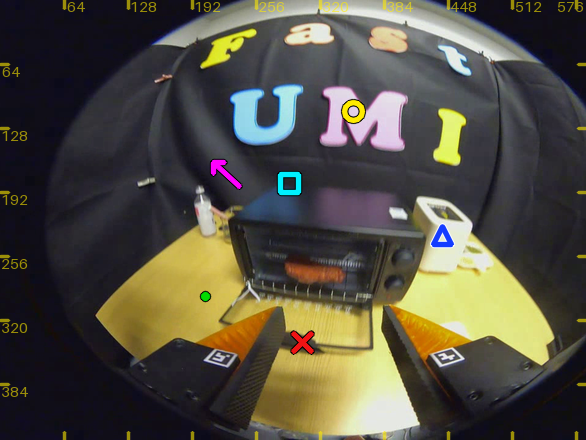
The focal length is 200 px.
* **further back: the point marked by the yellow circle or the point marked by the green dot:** The point marked by the yellow circle.
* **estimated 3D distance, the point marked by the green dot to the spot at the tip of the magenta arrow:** 0.717 m.
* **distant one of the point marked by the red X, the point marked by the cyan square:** The point marked by the cyan square.
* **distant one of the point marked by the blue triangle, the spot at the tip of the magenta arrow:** The spot at the tip of the magenta arrow.
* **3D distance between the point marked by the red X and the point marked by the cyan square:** 0.741 m.
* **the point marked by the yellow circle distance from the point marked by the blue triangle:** 0.660 m.
